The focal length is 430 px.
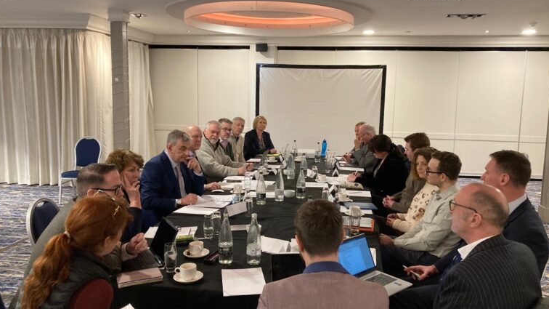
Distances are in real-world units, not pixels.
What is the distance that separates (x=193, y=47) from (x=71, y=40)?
8.42 feet

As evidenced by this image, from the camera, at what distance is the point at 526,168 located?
2.46 m

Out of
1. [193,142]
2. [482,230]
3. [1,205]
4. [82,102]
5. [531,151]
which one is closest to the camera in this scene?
[482,230]

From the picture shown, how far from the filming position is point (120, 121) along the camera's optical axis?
6.76 metres

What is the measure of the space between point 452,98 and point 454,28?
1743 millimetres

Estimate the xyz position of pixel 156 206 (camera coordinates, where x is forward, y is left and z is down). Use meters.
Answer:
(3.42, 0.94, 0.41)

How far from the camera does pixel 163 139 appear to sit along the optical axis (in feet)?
30.9

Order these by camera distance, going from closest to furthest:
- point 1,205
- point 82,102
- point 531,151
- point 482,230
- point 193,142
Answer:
1. point 482,230
2. point 193,142
3. point 1,205
4. point 82,102
5. point 531,151

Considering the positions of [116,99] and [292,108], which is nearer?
[116,99]

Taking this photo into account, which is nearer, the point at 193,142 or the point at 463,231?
the point at 463,231

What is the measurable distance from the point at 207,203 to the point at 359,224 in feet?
4.11

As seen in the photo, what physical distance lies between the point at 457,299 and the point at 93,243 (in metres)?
1.35

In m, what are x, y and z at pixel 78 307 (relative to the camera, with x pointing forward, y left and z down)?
(1.50, 0.69, 0.53)

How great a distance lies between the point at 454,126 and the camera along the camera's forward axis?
8.65m

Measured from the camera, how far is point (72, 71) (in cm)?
719

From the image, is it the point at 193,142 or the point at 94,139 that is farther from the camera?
the point at 94,139

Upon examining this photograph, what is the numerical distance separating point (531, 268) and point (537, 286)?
0.23 feet

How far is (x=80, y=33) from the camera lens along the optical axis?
23.0 feet

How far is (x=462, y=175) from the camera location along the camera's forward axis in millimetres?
8744

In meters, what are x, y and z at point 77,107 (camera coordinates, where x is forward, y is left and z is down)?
(7.26, 3.33, -0.79)

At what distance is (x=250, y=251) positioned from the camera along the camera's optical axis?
2.27m

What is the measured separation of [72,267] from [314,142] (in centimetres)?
742

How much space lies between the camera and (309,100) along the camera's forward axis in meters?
8.72
